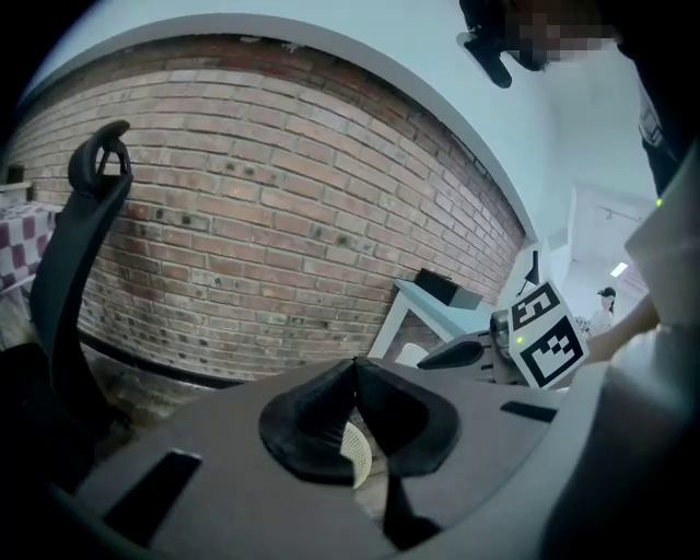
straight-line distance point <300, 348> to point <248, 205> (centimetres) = 57.7
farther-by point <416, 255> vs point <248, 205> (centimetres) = 26.5
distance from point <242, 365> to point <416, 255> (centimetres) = 90.3
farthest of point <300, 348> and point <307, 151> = point <300, 348>
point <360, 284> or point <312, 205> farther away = point <360, 284>
